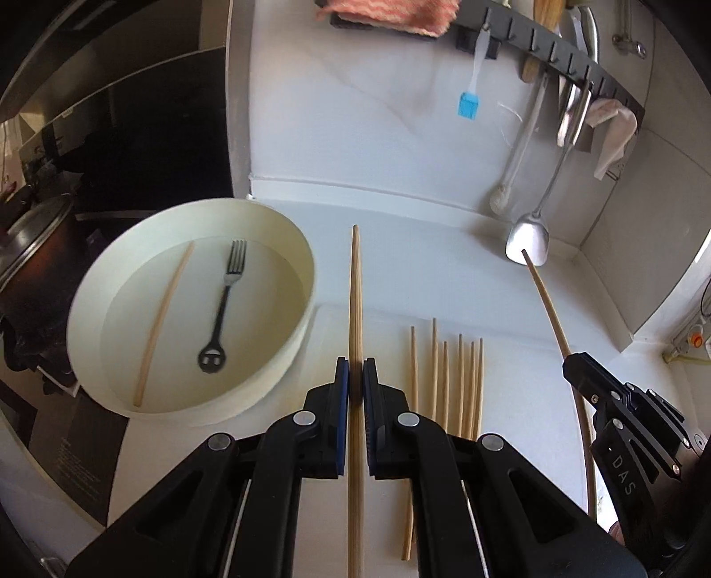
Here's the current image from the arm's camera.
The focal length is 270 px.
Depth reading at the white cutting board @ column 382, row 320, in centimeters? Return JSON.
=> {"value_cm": 30.2}
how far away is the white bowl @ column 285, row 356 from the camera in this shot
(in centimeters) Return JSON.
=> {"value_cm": 19.4}
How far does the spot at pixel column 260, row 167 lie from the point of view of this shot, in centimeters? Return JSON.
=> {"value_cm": 43.7}
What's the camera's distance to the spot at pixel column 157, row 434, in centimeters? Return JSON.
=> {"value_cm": 18.4}
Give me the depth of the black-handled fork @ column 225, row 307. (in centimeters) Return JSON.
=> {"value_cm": 26.7}
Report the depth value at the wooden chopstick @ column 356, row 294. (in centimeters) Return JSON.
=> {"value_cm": 15.6}
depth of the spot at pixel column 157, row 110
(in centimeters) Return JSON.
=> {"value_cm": 26.6}
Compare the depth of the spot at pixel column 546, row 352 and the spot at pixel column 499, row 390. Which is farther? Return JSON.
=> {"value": "spot at pixel column 546, row 352"}
